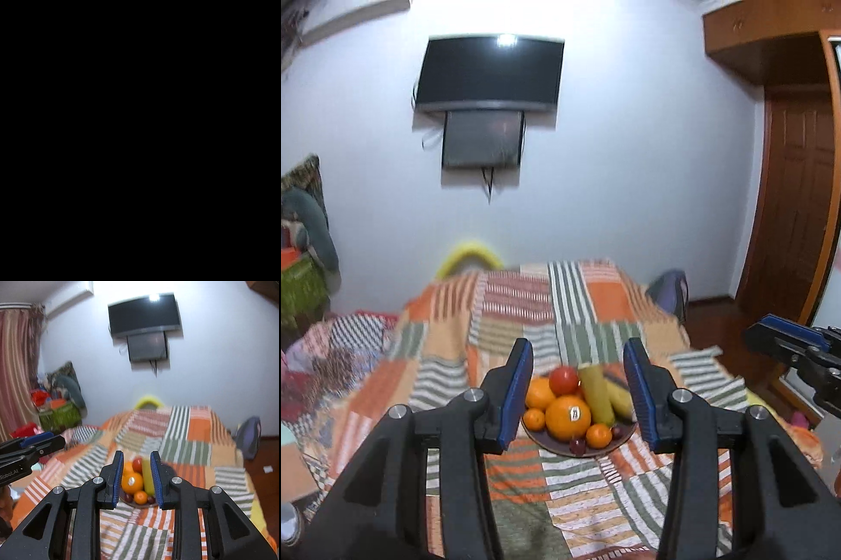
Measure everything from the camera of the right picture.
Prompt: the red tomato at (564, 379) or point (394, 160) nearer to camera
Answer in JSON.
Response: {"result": "red tomato at (564, 379)"}

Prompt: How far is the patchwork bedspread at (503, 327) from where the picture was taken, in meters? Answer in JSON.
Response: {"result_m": 0.570}

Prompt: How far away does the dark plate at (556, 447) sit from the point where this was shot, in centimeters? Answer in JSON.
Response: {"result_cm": 32.5}

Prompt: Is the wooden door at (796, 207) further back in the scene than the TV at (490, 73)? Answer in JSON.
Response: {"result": true}

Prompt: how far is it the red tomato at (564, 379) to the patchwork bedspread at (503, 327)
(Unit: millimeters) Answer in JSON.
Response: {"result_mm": 238}

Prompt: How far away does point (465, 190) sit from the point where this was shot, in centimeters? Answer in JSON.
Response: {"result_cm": 125.1}

